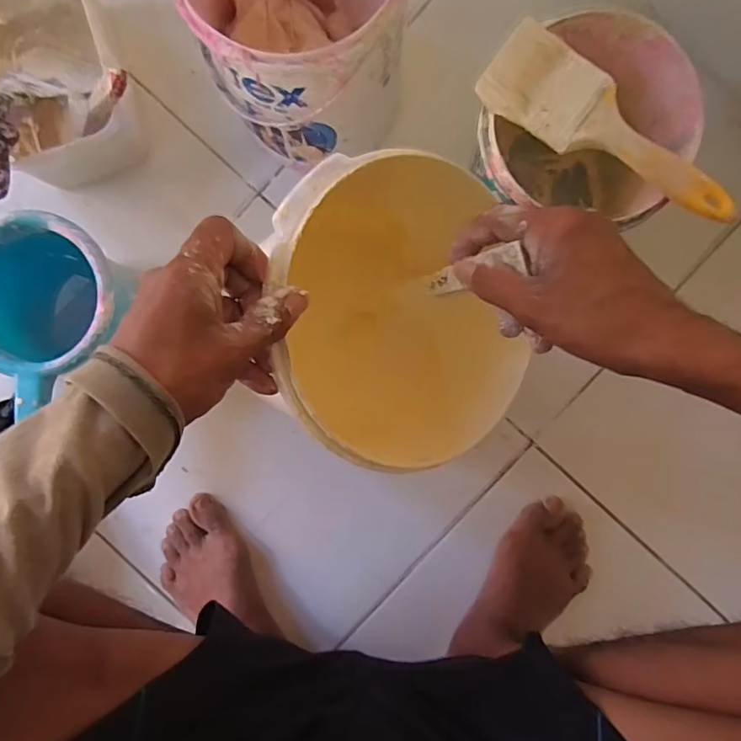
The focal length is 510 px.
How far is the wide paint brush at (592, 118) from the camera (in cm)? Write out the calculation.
Edge pixels: (526, 19), (730, 222)
Physical span parallel to the image plane ~ 21.4 cm
Span in pixels = sqrt((730 - 526)**2 + (222 - 19)**2) = 288 px
Distance = focal length * physical span / span in pixels = 510 * 21.4 / 288 = 37.9 cm
